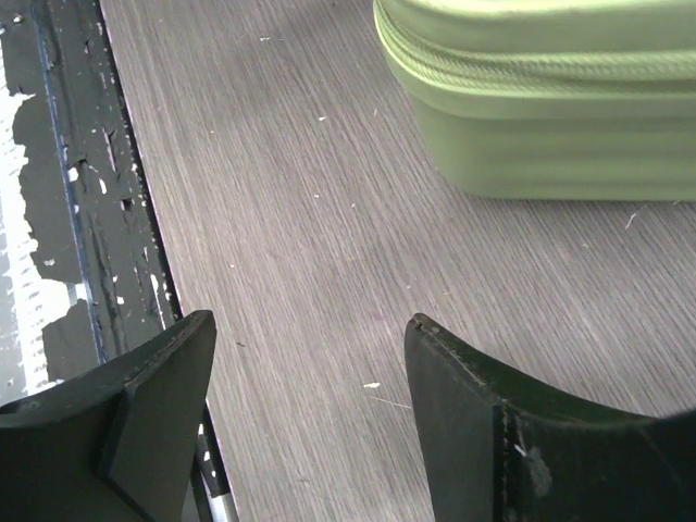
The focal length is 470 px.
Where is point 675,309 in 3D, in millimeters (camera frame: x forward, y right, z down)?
(212, 142, 21)

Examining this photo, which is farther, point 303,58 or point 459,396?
point 303,58

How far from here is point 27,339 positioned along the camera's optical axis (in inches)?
12.50

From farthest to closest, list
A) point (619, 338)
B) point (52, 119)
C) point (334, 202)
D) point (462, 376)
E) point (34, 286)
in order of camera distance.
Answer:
point (52, 119) > point (34, 286) > point (334, 202) > point (619, 338) > point (462, 376)

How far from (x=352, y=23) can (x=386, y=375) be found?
0.704 feet

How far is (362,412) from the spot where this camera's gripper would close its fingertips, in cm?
11.2

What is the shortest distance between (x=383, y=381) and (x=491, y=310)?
0.211ft

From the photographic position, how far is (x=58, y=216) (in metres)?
0.334

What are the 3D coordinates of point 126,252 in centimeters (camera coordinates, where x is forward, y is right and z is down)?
(31.0, -15.1, -0.6)

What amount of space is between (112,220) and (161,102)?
0.091m

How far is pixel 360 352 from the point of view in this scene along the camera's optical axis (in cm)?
24.9

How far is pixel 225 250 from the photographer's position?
28.7 cm

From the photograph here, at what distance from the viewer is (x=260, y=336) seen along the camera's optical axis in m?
0.268

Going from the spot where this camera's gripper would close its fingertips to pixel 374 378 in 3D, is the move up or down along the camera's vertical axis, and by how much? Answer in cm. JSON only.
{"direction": "down", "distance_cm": 4.1}

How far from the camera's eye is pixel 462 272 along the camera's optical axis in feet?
0.796

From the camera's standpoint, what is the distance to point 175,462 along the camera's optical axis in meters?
0.108

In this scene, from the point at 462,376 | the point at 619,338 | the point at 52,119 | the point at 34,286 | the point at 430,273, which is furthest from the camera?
the point at 52,119

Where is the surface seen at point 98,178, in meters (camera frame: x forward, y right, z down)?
(0.332, -0.183, -0.060)

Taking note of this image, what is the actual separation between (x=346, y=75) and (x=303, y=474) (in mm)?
231

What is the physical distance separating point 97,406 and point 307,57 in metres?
0.275

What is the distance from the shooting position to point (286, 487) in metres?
0.245

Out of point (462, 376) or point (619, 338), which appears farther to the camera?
point (619, 338)

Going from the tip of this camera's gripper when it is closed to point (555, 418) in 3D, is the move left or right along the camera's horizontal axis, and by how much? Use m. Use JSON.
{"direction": "right", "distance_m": 0.044}

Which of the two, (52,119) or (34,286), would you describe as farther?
(52,119)

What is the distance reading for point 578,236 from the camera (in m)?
0.231

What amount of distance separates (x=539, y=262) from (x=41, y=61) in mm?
416

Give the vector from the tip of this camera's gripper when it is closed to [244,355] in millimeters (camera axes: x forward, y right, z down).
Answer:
(120, -47, 35)
